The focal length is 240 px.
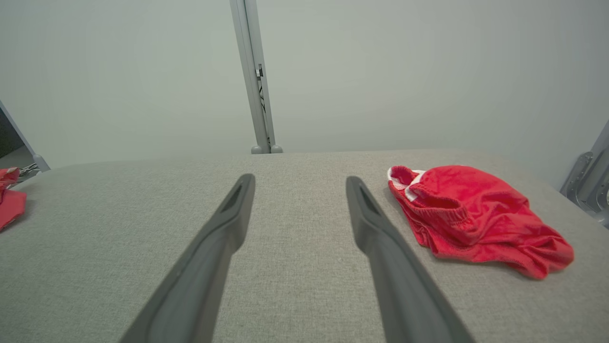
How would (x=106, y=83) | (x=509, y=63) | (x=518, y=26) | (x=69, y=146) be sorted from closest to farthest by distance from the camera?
(x=518, y=26), (x=509, y=63), (x=106, y=83), (x=69, y=146)

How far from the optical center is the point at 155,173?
1.450ft

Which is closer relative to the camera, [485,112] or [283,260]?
[283,260]

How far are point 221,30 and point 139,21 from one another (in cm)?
23.3

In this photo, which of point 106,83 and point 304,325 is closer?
point 304,325

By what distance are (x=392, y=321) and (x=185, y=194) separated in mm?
366

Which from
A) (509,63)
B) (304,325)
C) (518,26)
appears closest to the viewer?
(304,325)

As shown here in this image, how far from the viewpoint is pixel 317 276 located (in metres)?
0.232

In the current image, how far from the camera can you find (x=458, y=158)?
0.418m

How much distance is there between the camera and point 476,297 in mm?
203

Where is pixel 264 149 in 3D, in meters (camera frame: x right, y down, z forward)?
(-0.130, -0.067, 0.798)

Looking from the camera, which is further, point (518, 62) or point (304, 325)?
point (518, 62)

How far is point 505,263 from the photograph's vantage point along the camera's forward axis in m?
0.228

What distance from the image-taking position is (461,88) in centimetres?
62.1

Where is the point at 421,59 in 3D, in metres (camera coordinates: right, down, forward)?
(0.314, -0.287, 0.598)

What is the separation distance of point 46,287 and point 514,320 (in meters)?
0.468

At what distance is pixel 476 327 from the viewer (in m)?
0.184

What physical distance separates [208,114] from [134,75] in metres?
0.247

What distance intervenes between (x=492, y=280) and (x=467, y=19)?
2.000 ft

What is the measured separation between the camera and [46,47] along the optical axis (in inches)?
26.58

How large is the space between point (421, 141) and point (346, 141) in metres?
0.230

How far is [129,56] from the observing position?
26.39 inches

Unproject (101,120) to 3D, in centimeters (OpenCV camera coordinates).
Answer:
(-70.5, -16.9, 79.5)
